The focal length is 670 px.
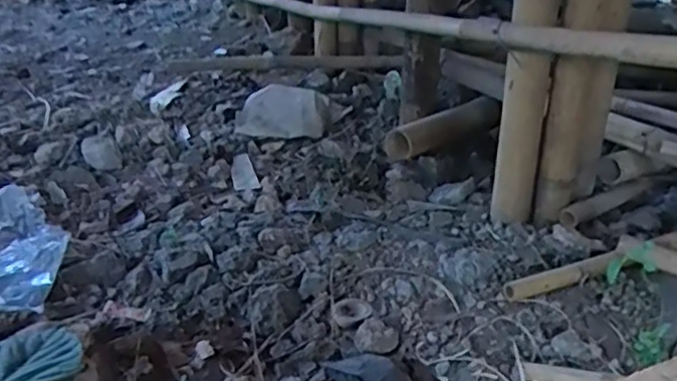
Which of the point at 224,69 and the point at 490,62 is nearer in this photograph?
the point at 490,62

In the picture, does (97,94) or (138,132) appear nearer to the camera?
(138,132)

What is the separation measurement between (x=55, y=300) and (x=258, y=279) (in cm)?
35.8

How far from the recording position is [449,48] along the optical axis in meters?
1.89

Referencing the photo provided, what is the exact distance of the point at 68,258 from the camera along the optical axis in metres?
1.27

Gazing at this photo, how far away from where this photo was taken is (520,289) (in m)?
1.20

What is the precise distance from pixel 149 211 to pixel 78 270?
239mm

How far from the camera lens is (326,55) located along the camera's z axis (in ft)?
7.06

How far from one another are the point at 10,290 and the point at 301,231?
556 millimetres

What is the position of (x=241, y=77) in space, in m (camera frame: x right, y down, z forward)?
(-0.317, -0.367, 2.173)

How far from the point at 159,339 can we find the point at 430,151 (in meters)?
0.84

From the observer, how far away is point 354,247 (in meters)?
1.33

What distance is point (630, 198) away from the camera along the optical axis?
4.902ft

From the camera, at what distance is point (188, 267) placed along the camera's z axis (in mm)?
1234

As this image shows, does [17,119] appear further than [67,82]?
No

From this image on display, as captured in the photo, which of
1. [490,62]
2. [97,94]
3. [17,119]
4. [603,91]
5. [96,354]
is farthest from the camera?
[97,94]

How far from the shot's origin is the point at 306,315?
3.807 ft

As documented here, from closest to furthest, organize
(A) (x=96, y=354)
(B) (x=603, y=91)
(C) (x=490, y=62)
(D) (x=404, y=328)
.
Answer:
(A) (x=96, y=354) < (D) (x=404, y=328) < (B) (x=603, y=91) < (C) (x=490, y=62)

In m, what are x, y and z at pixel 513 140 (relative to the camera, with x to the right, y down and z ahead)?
(0.355, -0.102, 1.362)

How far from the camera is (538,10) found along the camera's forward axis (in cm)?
122.5

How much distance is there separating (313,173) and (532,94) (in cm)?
55.0

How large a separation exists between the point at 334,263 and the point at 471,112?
69.7 cm

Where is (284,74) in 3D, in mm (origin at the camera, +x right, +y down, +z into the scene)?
(-176, -378, 2181)
